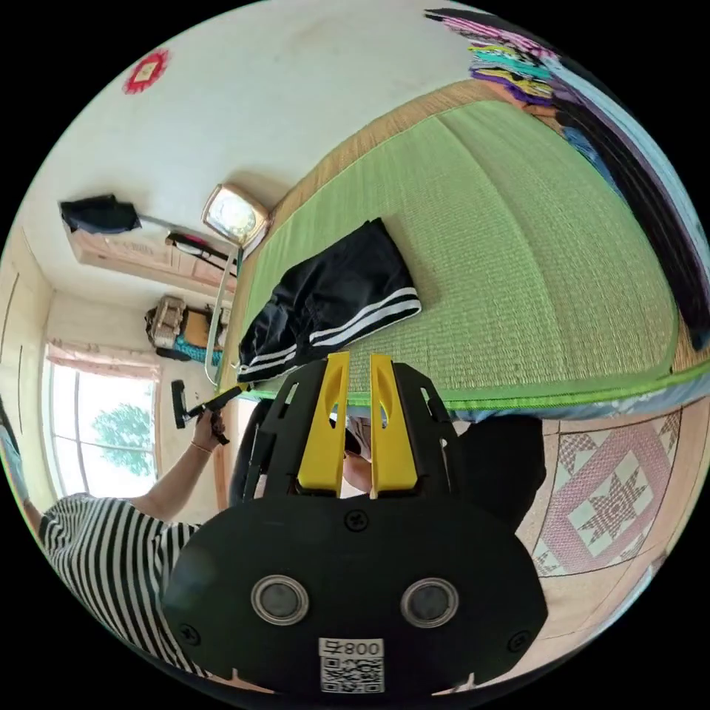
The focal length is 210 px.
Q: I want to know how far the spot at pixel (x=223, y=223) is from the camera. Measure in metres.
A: 0.969 metres.
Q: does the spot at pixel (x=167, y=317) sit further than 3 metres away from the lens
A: No.
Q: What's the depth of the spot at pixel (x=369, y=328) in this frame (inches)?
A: 13.3 inches.
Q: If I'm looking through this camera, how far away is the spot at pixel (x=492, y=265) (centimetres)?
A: 22.9 centimetres.
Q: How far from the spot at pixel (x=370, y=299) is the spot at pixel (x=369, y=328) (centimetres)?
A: 5.2 centimetres.
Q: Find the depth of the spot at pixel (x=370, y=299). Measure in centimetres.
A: 34.8 centimetres.
